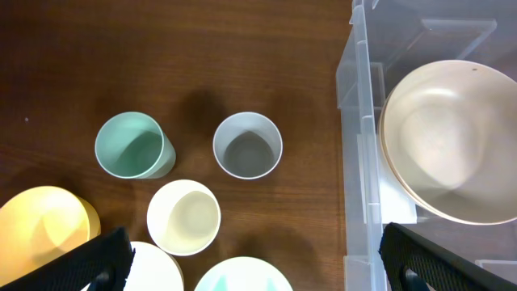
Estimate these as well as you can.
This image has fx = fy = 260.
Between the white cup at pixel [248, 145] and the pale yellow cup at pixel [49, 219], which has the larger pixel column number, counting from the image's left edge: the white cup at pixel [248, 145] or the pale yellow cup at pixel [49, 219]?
the white cup
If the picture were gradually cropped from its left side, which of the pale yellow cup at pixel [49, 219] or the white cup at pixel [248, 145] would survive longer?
the white cup
